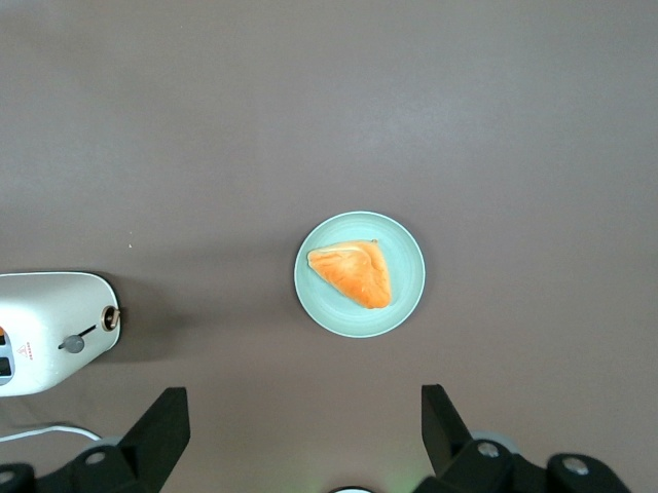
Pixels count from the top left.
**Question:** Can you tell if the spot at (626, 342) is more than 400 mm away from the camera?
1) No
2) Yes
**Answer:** 2

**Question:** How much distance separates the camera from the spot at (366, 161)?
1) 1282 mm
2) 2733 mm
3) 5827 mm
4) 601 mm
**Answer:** 4

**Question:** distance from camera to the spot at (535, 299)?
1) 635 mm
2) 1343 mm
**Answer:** 1

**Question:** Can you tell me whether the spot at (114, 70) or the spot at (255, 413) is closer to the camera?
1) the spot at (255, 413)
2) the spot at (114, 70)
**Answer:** 2

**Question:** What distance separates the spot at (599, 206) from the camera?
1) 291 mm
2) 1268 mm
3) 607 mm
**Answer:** 3

